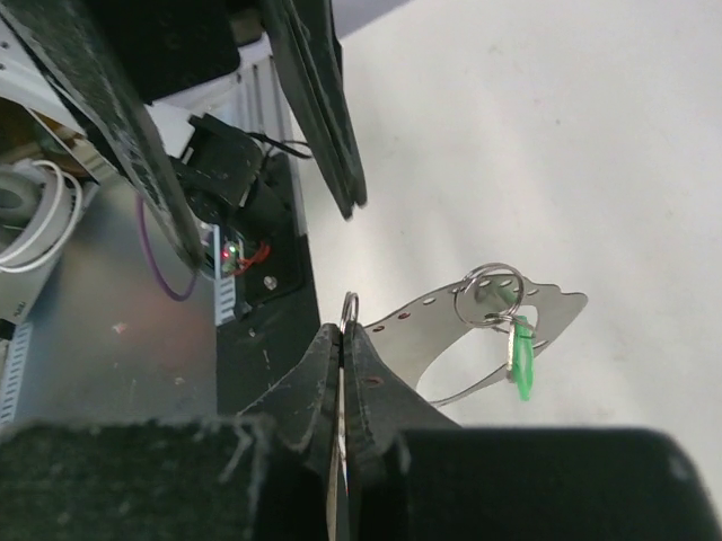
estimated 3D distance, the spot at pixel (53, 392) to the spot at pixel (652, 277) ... 26.2 in
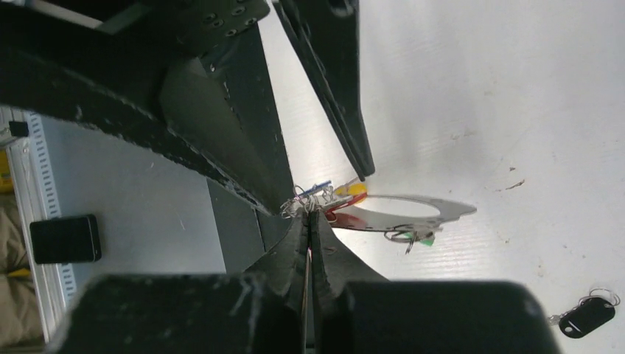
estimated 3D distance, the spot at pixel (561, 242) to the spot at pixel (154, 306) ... 14.6 in
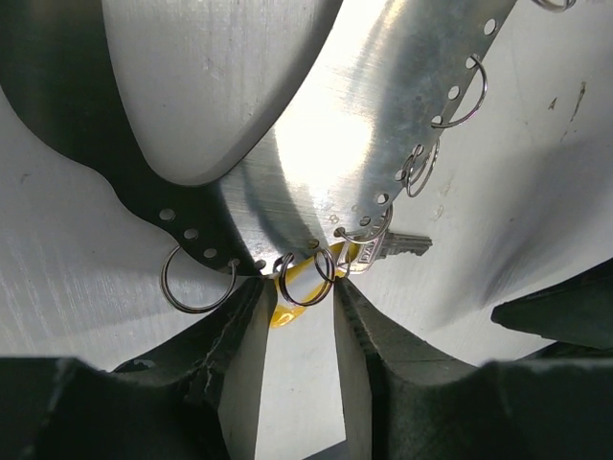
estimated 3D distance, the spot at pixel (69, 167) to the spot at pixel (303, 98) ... 2.5 in
